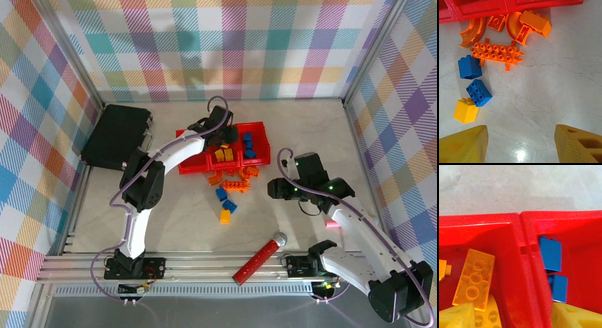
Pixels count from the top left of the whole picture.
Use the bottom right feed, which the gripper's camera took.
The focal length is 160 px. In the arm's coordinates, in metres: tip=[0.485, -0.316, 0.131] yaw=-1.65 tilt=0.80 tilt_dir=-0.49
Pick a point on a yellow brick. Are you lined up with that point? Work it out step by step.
Yellow brick: pixel (486, 327)
Going straight down, the gripper lands at: (488, 304)
Gap right in the image ≈ 0.004 m
Gap up in the image ≈ -0.024 m
Image right, in the arm's axes = (cos(yaw), sin(yaw)) = (cos(-1.65), sin(-1.65)) = (-0.079, -0.997)
Image up, in the arm's axes = (-sin(yaw), cos(yaw)) = (0.997, -0.079)
Move = gap right · image right + gap up · image up = 0.004 · (-0.079, -0.997) + (-0.024) · (0.997, -0.079) = (-0.024, -0.002) m
Target = tip + move = (0.485, -0.316) + (-0.024, -0.002) = (0.461, -0.318) m
Length of the move = √((-0.024)² + (-0.002)²) = 0.024 m
Lined up (within 0.02 m)? 0.024 ≥ 0.02, so no
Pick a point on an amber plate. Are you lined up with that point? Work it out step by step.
Amber plate: pixel (474, 279)
Going straight down, the gripper lands at: (488, 304)
Gap right in the image ≈ -0.013 m
Gap up in the image ≈ 0.025 m
Image right, in the arm's axes = (cos(yaw), sin(yaw)) = (cos(-1.65), sin(-1.65)) = (-0.079, -0.997)
Image up, in the arm's axes = (-sin(yaw), cos(yaw)) = (0.997, -0.079)
Move = gap right · image right + gap up · image up = -0.013 · (-0.079, -0.997) + 0.025 · (0.997, -0.079) = (0.026, 0.011) m
Target = tip + move = (0.485, -0.316) + (0.026, 0.011) = (0.511, -0.305) m
Length of the move = √(0.026² + 0.011²) = 0.028 m
Lined up (within 0.02 m)? 0.028 ≥ 0.02, so no
